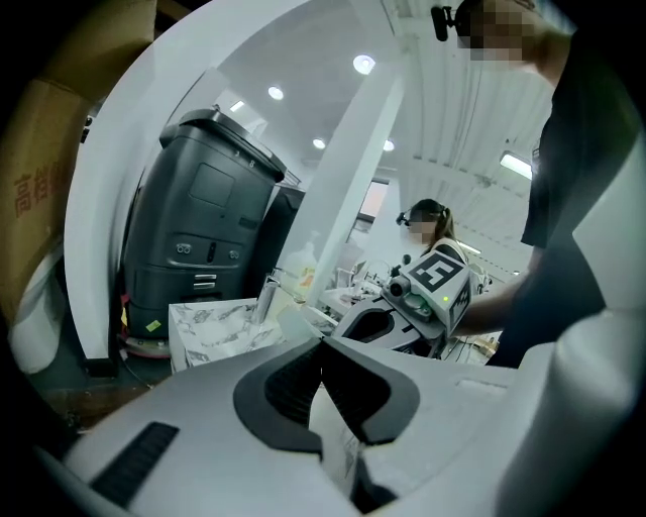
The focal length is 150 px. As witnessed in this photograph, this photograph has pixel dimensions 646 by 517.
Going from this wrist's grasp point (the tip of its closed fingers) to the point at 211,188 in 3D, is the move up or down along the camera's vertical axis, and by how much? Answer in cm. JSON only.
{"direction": "up", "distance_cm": 30.6}

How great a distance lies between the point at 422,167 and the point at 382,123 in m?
2.023

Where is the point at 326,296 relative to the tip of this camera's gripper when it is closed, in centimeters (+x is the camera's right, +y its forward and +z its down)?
(1.3, 77.3, 17.1)

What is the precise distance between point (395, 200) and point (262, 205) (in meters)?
5.432

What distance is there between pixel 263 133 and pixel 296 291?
4554 mm

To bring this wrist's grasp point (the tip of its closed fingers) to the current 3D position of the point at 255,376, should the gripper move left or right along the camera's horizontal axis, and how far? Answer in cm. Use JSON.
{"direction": "left", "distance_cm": 3.5}

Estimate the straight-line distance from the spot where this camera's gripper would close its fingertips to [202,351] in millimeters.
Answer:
246

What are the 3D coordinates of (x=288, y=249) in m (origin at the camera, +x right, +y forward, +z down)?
(-0.185, 0.798, -0.045)

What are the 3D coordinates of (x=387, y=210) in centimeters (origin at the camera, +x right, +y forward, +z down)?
(226.6, 503.9, -169.5)

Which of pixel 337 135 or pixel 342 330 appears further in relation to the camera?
pixel 337 135

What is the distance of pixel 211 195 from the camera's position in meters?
0.459

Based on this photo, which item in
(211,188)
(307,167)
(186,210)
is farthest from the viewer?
(307,167)

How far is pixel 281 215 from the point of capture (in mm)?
981

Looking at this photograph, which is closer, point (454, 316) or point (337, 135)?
point (454, 316)

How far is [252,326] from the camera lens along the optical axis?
14.72 inches

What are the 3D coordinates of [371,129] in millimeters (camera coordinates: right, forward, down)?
(253, 632, -667)

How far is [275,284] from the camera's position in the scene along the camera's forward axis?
38.8 cm

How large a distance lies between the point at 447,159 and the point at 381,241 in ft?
11.845

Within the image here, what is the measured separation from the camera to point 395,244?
190.97 inches

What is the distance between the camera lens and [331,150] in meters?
0.736

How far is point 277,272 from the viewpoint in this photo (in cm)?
39.8

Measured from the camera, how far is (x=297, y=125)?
3.236 meters

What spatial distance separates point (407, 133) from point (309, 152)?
329.4 cm

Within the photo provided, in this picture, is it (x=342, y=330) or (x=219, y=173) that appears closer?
(x=342, y=330)

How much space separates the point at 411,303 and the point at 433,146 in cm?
254.8

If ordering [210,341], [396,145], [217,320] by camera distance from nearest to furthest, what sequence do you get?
[210,341], [217,320], [396,145]

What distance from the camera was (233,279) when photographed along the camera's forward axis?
0.684m
